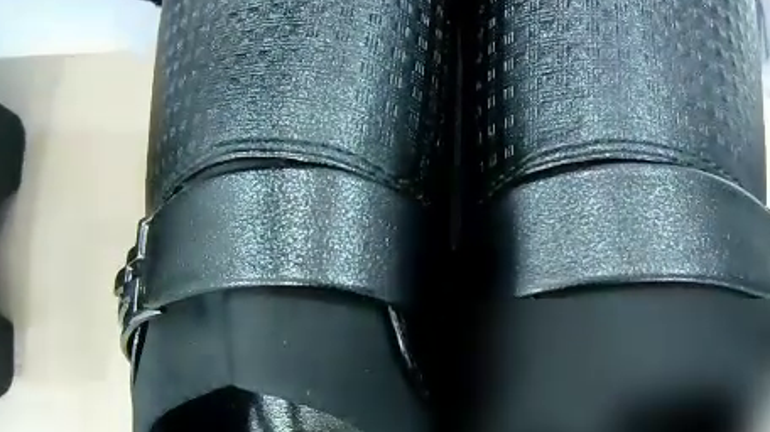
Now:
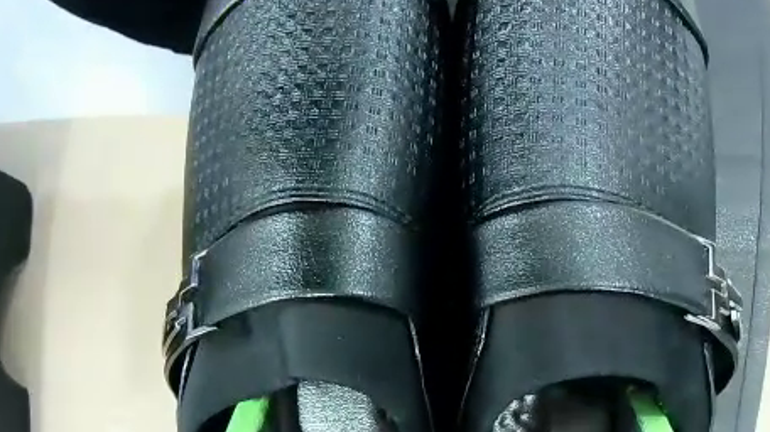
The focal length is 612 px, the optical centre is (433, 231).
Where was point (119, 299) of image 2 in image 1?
[109, 230]
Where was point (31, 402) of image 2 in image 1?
[15, 336]
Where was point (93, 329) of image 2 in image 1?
[82, 261]
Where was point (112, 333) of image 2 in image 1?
[101, 264]
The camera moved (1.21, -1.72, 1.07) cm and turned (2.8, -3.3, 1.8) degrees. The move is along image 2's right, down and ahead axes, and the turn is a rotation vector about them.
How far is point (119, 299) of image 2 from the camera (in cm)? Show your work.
Same point in image 1: (109, 230)
Lens distortion: too large to triangulate
Depth ≈ 30.5 cm
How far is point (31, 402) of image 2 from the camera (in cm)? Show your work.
Same point in image 1: (15, 336)
Lens distortion: too large to triangulate
Depth ≈ 30.0 cm
